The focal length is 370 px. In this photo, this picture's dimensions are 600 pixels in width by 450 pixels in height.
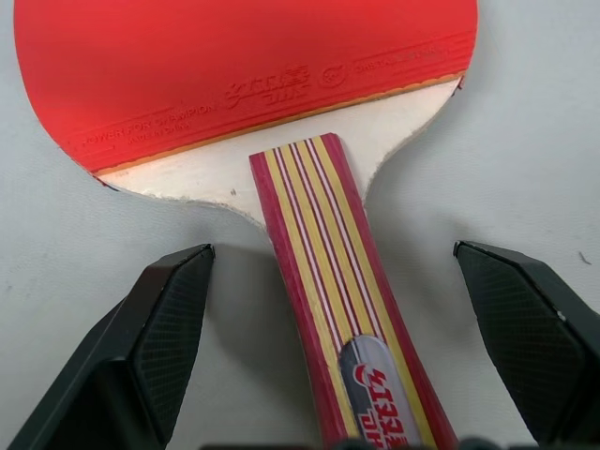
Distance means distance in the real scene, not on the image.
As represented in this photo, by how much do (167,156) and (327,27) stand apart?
60 mm

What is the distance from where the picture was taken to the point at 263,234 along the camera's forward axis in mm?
113

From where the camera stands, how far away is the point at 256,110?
105mm

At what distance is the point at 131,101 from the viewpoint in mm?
103

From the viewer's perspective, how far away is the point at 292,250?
0.091 m

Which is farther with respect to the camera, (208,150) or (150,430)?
(208,150)

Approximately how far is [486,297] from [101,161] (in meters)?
0.109

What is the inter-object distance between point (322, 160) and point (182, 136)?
0.040m

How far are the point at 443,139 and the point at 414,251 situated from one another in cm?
4.1

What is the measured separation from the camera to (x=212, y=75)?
0.345 feet

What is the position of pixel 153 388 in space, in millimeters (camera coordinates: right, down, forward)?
(-25, 28, 64)

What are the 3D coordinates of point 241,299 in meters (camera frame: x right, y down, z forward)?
(-0.015, 0.021, 0.105)

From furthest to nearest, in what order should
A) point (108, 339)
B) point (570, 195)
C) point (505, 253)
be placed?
point (570, 195) → point (505, 253) → point (108, 339)

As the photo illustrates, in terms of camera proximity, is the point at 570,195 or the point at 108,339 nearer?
the point at 108,339

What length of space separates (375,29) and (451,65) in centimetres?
2.5

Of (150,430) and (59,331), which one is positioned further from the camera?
(59,331)

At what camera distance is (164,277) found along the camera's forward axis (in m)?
0.075

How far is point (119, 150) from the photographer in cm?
10.7

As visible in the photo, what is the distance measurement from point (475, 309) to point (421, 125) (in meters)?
0.057

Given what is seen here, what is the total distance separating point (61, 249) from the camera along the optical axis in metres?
0.110

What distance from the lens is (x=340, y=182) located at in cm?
9.4

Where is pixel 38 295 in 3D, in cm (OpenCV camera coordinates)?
(-7.4, 2.0, 10.5)

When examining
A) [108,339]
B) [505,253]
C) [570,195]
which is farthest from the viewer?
[570,195]
